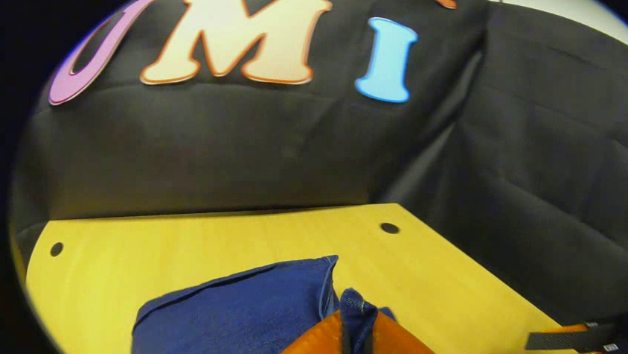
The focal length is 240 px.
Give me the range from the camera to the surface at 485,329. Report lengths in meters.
It's about 0.229 m away.
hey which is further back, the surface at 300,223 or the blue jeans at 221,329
The surface at 300,223, it's more distant.
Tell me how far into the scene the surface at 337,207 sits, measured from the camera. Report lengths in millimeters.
Around 606 mm.
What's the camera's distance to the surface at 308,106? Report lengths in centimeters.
About 49.4 cm from the camera.
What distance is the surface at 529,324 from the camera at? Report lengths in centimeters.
Maybe 21.3 cm.
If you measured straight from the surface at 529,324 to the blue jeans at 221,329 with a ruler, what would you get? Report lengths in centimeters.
approx 51.6 cm
